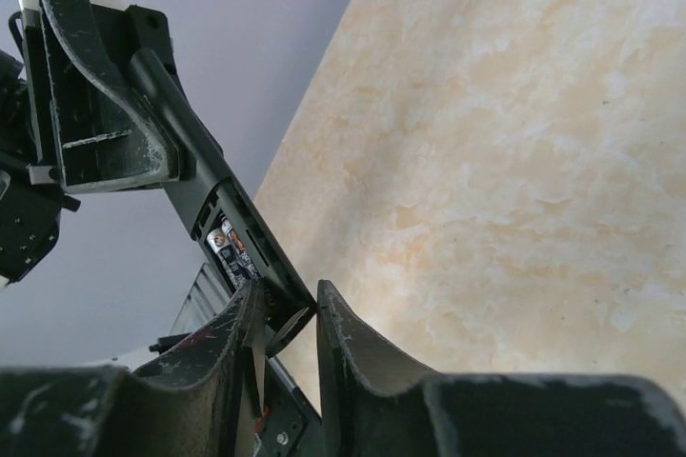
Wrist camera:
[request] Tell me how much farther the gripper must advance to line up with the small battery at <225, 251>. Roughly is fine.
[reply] Close to 18 mm.
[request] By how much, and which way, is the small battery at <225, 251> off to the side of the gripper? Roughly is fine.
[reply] Approximately 26 mm left.
